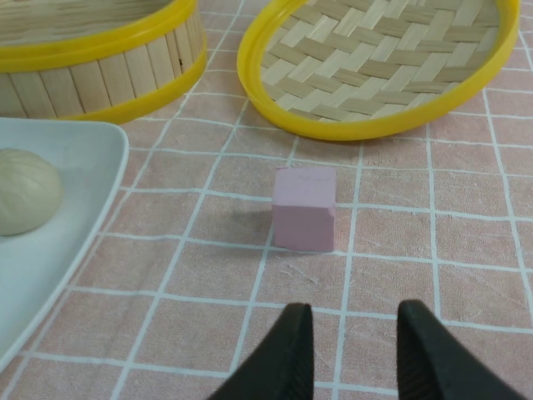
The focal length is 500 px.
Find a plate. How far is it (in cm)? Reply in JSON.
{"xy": [358, 67], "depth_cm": 41.2}
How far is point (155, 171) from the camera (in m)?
0.34
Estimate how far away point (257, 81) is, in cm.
41.2
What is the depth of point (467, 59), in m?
0.36
